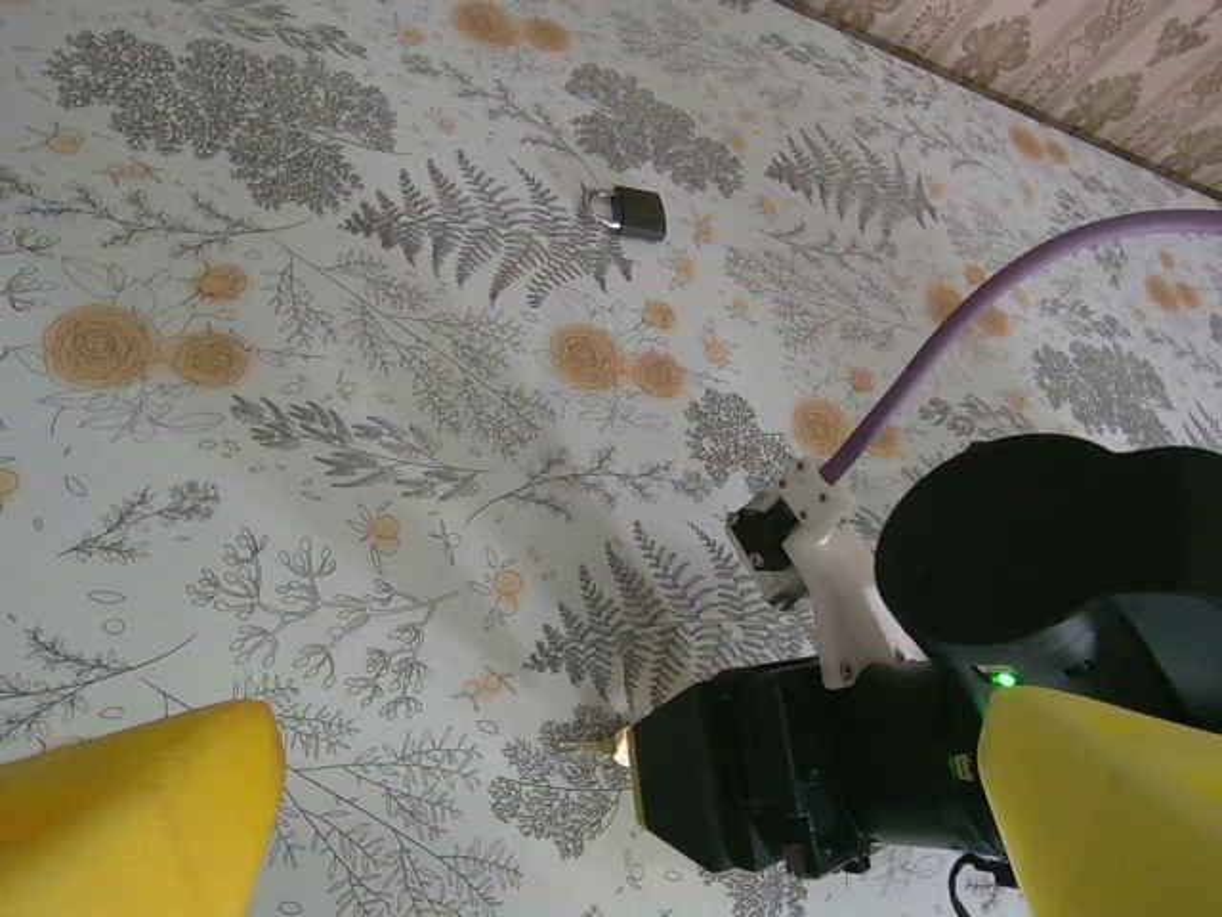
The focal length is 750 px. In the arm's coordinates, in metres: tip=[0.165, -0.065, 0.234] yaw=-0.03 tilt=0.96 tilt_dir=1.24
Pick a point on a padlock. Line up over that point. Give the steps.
Padlock: pixel (629, 211)
Spot straight below the gripper: (397, 788)
Error right in the picture ≈ 0.092 m
Error up in the picture ≈ 0.306 m
Picture right, in the arm's axes = (cos(yaw), sin(yaw)) = (cos(-0.03), sin(-0.03)) = (1.000, -0.030)
Picture up, in the arm's axes = (-sin(yaw), cos(yaw)) = (0.030, 1.000)
Move = error right × picture right + error up × picture up = 0.092 × (1.000, -0.030) + 0.306 × (0.030, 1.000) = (0.101, 0.303) m
Target = tip + move = (0.165, -0.065) + (0.101, 0.303) = (0.266, 0.238) m
Distance to move = √(0.101² + 0.303²) = 0.319 m
Lined up to begin with (within 0.02 m)? 0.319 ≥ 0.02, so no
